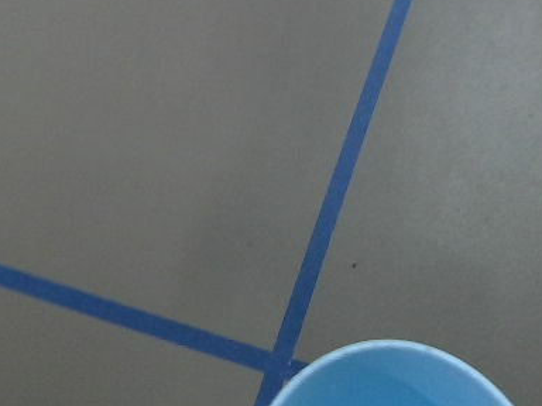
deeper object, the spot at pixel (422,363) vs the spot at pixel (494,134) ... the spot at pixel (494,134)
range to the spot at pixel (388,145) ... 353 mm
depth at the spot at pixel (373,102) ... 363 mm
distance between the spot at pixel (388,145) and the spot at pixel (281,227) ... 74 mm
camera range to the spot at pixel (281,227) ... 344 mm
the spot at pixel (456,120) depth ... 354 mm
